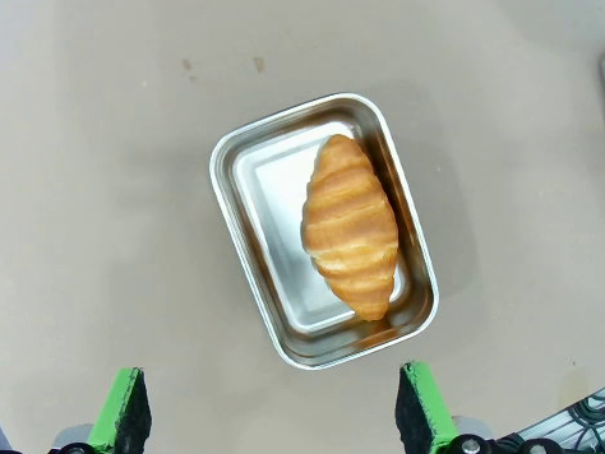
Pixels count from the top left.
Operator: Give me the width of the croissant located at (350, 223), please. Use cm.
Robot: 7.0 centimeters
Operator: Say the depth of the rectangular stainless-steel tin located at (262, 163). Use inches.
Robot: 14.3 inches
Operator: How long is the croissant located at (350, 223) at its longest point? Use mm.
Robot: 127 millimeters
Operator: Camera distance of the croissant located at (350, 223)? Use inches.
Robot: 12.9 inches
